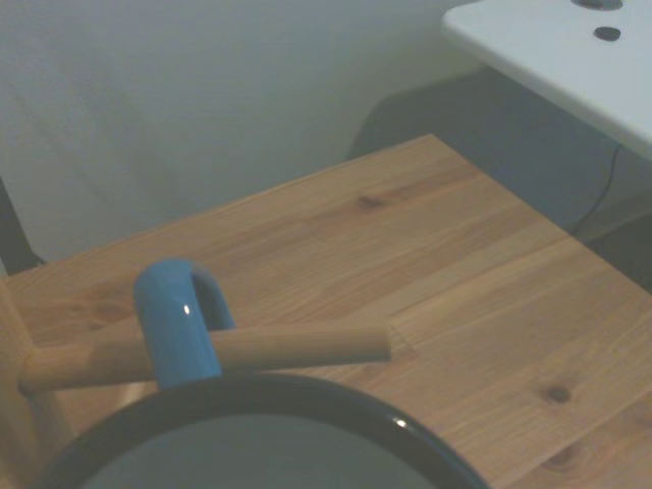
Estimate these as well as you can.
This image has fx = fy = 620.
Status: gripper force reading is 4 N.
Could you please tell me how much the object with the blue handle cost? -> I'm sorry, but I can't tell its price from the photo.
Tell me the distance from the camera to the surface at column 234, row 98. -> Approximately 84.0cm.
How far back from the lens is the surface at column 141, row 393? -> Approximately 39.5cm.
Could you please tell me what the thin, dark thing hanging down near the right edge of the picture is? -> It looks like a thin cable hanging below the white surface.
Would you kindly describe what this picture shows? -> A dark-rimmed object with a blue handle is close to the camera by a round wooden peg, above a wooden surface, with a pale wall behind and a white surface at the upper right.
How far from the camera would you say the surface at column 460, row 61 is? -> Approximately 101.1cm.
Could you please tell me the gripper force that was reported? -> The reported gripper force is 4 N.
How much distance separates the camera from the peg at pixel column 304, row 347? -> Approximately 12.8cm.
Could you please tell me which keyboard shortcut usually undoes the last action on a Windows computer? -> Ctrl+Z.
